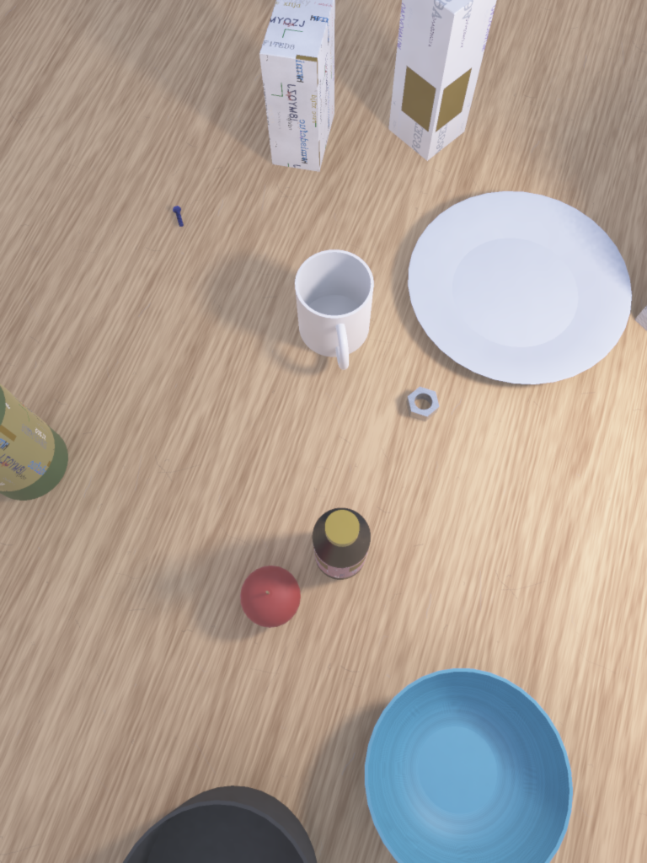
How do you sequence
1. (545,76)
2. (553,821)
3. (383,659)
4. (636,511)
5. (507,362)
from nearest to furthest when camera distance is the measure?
(553,821)
(383,659)
(636,511)
(507,362)
(545,76)

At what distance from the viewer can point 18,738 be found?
0.664m

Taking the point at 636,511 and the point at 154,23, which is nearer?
the point at 636,511

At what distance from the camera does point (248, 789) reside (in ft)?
2.083

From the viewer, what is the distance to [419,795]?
2.096ft

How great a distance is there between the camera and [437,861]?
59.8 cm

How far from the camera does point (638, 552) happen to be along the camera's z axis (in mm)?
718

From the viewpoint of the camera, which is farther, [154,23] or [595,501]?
[154,23]

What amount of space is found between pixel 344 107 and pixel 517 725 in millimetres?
790

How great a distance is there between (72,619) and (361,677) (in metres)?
0.304

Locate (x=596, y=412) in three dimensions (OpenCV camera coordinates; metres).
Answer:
(0.311, -0.022, 0.771)

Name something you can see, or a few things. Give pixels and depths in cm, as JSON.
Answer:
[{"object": "bowl", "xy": [467, 773], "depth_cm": 64.6}, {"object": "mug", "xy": [334, 295], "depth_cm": 82.2}]

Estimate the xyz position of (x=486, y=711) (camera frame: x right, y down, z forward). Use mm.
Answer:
(158, 271, 655)

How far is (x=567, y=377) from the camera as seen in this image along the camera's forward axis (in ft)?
2.497

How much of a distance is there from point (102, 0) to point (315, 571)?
2.922 ft

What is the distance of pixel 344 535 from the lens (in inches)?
23.01

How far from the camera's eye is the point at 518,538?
724mm

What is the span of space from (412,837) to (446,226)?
663 mm
